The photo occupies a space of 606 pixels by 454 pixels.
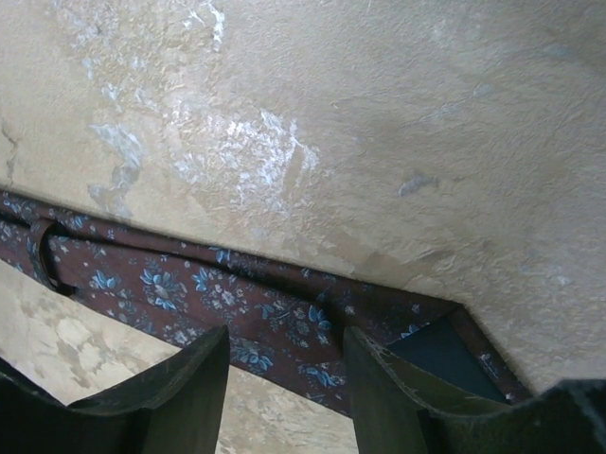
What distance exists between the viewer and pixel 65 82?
0.611 ft

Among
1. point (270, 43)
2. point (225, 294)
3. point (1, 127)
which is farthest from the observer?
point (1, 127)

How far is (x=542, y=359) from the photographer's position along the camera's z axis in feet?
0.474

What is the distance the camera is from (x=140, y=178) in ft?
0.630

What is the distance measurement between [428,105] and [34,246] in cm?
22.2

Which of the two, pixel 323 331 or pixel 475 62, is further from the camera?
pixel 323 331

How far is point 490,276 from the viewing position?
14.0cm

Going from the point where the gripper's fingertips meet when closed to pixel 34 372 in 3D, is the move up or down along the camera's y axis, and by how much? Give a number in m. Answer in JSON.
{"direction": "down", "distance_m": 0.093}

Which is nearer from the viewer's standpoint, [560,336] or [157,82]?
[560,336]

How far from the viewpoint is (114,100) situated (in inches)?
7.03

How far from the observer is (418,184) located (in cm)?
13.7

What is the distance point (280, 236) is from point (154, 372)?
8.8 cm

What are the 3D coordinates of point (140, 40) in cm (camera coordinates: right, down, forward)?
(-6.4, -7.3, 15.9)

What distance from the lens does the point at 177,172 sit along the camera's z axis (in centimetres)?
18.1

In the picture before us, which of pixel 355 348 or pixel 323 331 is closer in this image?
pixel 355 348

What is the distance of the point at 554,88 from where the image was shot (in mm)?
111

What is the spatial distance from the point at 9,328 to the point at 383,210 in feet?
1.155

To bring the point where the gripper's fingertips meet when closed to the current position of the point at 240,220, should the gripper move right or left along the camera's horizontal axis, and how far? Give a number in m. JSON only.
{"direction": "left", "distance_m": 0.020}

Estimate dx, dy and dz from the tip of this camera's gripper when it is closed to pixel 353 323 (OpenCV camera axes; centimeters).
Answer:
(2.8, 0.2, 2.4)

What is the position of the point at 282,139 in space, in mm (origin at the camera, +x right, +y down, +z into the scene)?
(-8, -32, 152)

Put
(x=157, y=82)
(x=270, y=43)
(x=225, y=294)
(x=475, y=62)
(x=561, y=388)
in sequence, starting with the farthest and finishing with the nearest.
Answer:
(x=225, y=294)
(x=157, y=82)
(x=270, y=43)
(x=475, y=62)
(x=561, y=388)

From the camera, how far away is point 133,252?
206mm

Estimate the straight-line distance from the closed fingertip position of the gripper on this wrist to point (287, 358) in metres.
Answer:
0.052

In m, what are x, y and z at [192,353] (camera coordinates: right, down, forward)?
(-0.029, 0.033, 0.106)

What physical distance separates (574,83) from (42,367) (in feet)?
1.346

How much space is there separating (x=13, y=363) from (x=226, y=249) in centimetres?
32.0
